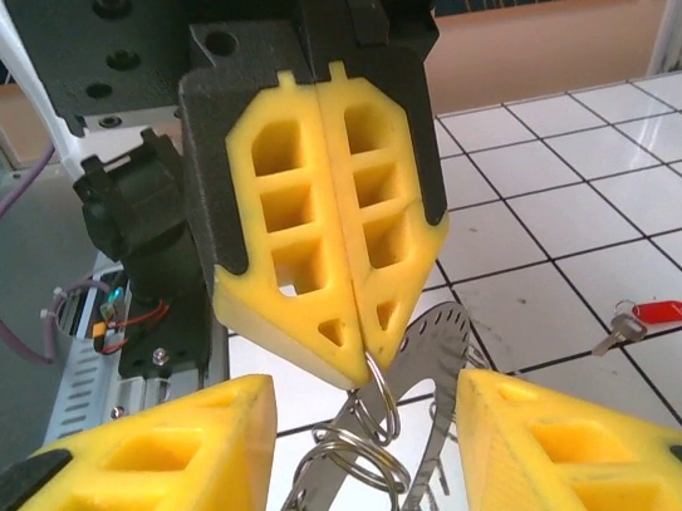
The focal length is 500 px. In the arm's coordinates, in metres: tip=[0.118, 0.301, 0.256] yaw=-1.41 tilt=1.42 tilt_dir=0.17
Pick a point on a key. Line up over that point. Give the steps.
Key: at (649, 314)
Spot straight below the gripper: below the picture
Offset right in the picture ≈ 0.220 m
Offset up in the picture ≈ 0.222 m
Picture right, in the arm's axes = (cos(yaw), sin(yaw)) = (cos(-1.41), sin(-1.41)) = (0.160, -0.987)
Picture up, in the arm's axes = (-sin(yaw), cos(yaw)) = (0.987, 0.160)
Move = offset right × picture right + offset up × picture up = 0.220 × (0.160, -0.987) + 0.222 × (0.987, 0.160) = (0.254, -0.182) m
Goal = tip + move = (0.118, 0.301) + (0.254, -0.182) = (0.372, 0.119) m
Length of the move = √(0.254² + (-0.182)²) = 0.312 m
Lined up before the move (within 0.02 m)? 0.312 ≥ 0.02, so no
